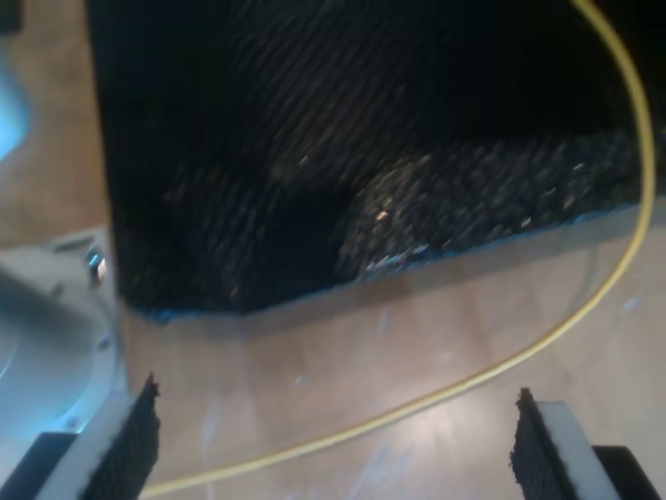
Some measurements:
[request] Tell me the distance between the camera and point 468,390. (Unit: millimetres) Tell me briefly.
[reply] Estimated at 447 mm.
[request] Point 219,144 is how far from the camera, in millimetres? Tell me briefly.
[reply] Looks like 456 mm.
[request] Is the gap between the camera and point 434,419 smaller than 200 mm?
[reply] No.
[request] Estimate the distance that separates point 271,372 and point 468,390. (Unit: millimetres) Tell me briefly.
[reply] Just about 141 mm.
